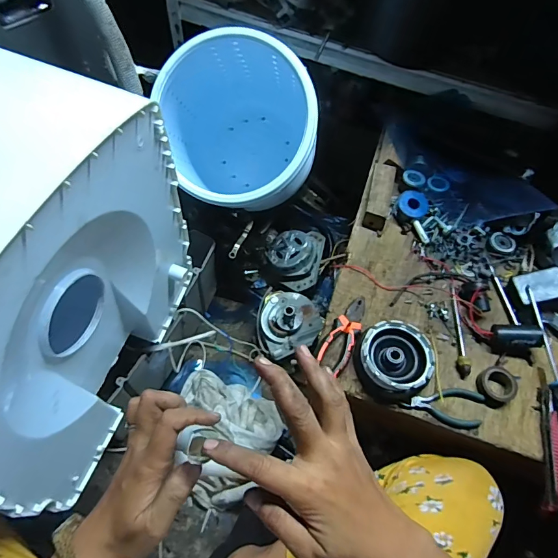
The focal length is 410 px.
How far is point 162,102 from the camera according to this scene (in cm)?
74.1

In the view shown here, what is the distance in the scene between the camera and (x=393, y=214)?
0.741 meters

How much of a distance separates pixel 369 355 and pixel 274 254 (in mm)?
468

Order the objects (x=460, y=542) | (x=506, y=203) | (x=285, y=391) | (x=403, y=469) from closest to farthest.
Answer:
(x=285, y=391), (x=460, y=542), (x=403, y=469), (x=506, y=203)

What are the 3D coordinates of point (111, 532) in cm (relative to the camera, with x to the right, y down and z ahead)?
(-12.8, 19.3, 31.0)

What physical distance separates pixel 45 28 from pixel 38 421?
0.627 m

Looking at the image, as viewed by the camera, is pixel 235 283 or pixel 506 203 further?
pixel 235 283

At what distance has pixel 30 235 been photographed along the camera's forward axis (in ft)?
1.048

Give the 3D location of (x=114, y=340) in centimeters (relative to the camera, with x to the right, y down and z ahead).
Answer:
(-24.7, 9.2, 60.8)

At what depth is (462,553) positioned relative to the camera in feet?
1.642

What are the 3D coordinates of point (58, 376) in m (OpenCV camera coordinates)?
(-0.259, 0.114, 0.476)

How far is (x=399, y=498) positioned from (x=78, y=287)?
48.2 cm

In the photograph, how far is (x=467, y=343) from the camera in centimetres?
62.6

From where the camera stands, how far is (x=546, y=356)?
593 millimetres

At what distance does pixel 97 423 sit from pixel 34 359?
0.168 meters

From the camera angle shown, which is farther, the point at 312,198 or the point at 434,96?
the point at 312,198

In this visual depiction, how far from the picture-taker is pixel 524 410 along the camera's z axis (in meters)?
0.580

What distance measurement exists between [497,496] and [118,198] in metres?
0.609

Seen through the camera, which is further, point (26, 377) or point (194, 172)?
point (194, 172)

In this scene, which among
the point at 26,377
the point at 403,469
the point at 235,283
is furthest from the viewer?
the point at 235,283

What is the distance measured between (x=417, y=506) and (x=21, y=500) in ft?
1.538

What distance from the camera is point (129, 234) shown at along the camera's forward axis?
1.641 feet

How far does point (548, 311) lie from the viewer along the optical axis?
0.653m
